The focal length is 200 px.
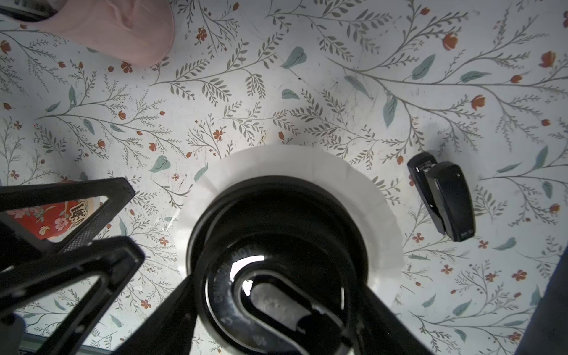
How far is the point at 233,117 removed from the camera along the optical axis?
0.27 m

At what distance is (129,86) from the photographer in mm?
269

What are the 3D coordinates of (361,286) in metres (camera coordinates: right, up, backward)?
(0.037, -0.046, -0.086)

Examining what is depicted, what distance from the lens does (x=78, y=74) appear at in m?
0.27

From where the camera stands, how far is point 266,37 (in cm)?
24.4

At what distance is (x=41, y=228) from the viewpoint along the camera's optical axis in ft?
0.77

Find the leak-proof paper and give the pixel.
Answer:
[306, 162]

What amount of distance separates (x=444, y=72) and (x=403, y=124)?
68mm

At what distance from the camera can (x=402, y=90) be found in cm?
24.3

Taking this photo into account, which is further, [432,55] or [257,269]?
[432,55]

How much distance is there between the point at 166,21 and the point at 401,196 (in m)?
0.36

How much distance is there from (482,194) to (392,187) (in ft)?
0.38

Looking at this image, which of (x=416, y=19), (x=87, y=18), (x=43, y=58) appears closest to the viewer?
(x=87, y=18)

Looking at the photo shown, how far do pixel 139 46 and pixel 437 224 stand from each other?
413 millimetres

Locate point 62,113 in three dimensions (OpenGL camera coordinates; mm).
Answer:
(-305, 82, -284)

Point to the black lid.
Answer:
(277, 216)

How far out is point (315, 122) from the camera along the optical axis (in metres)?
0.26

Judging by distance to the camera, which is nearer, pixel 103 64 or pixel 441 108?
pixel 441 108

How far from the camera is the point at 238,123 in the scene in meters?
0.27
